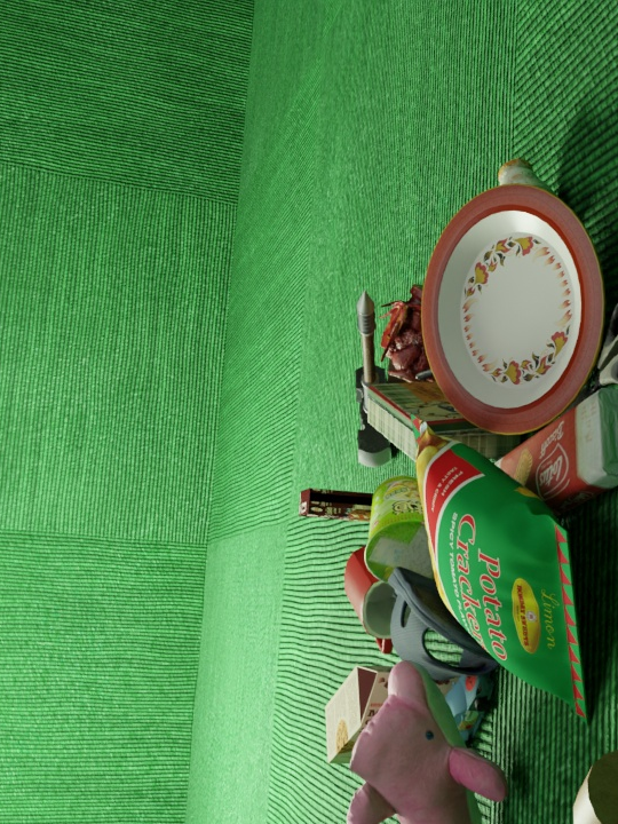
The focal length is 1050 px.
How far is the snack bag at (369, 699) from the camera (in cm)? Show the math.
Endpoints: (325, 732), (460, 732)
True span ≈ 15.3 cm
Span in pixels = 460 - 325 = 135 px
Distance = focal length * true span / span in pixels = 1050 * 15.3 / 135 = 119.0 cm
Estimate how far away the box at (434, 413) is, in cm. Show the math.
Endpoints: (373, 384), (494, 461)
True span ≈ 15.1 cm
Span in pixels = sqrt((494 - 373)^2 + (461 - 384)^2) = 143 px
Distance = focal length * true span / span in pixels = 1050 * 15.1 / 143 = 110.9 cm
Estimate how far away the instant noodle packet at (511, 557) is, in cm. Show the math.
Endpoints: (425, 432), (586, 717)
True span ≈ 28.7 cm
Span in pixels = sqrt((586 - 425)^2 + (717 - 432)^2) = 327 px
Distance = focal length * true span / span in pixels = 1050 * 28.7 / 327 = 92.2 cm
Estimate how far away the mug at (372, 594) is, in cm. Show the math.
Endpoints: (346, 562), (392, 647)
True span ≈ 11.9 cm
Span in pixels = sqrt((392 - 346)^2 + (647 - 562)^2) = 97 px
Distance = focal length * true span / span in pixels = 1050 * 11.9 / 97 = 128.8 cm
